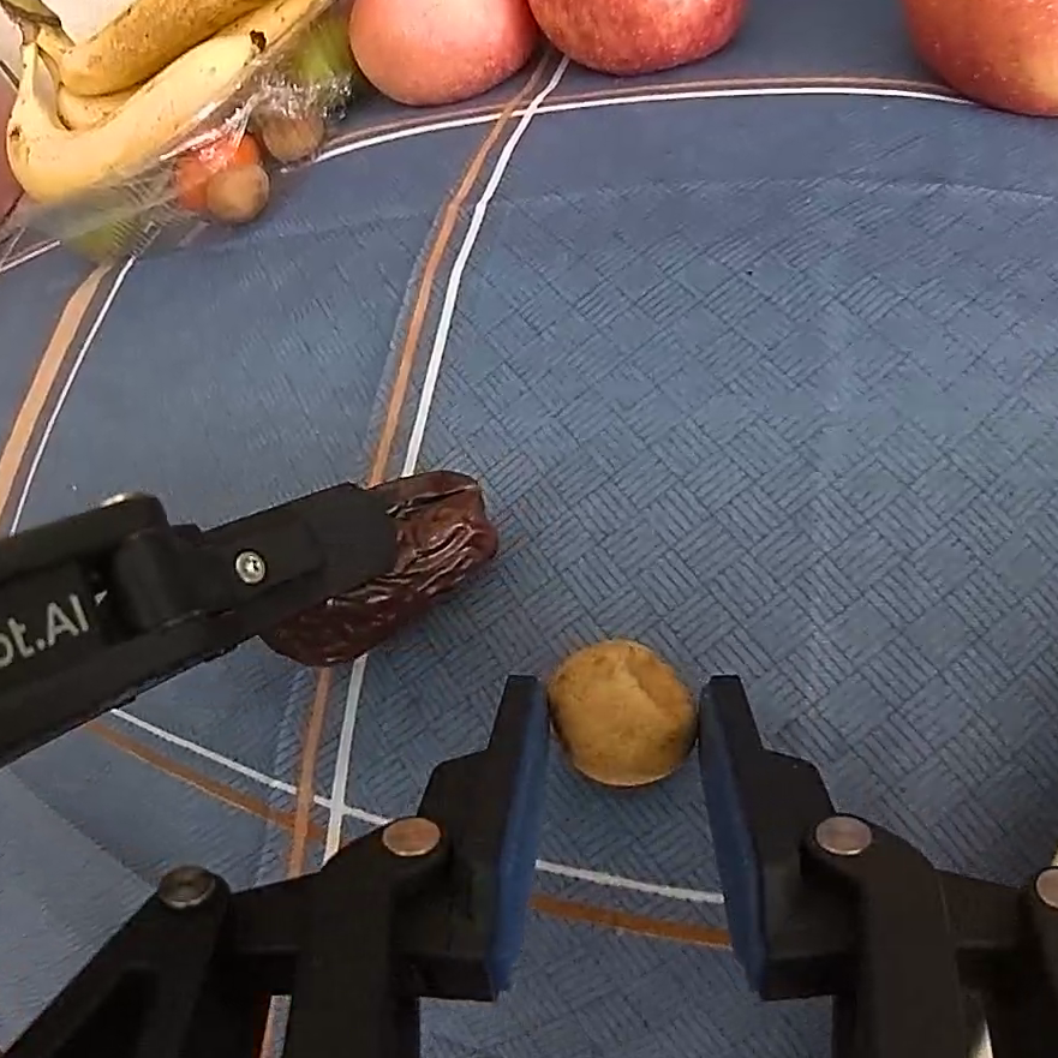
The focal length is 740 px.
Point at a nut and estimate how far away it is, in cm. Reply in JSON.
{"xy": [622, 725], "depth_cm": 11.9}
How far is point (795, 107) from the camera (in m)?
0.197
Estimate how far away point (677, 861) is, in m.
0.128
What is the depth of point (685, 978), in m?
0.118
